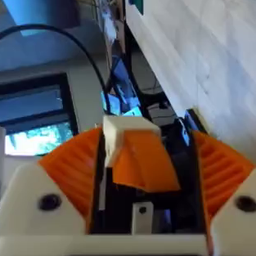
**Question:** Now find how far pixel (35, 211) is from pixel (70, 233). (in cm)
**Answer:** 1.8cm.

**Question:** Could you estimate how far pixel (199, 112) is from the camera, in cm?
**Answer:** 48.3cm.

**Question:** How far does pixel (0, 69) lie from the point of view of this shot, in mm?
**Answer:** 3488mm.

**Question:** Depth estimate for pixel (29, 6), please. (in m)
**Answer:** 1.638m.

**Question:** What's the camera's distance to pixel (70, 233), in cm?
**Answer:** 10.3cm.

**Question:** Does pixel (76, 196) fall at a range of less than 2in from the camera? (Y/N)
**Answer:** N.

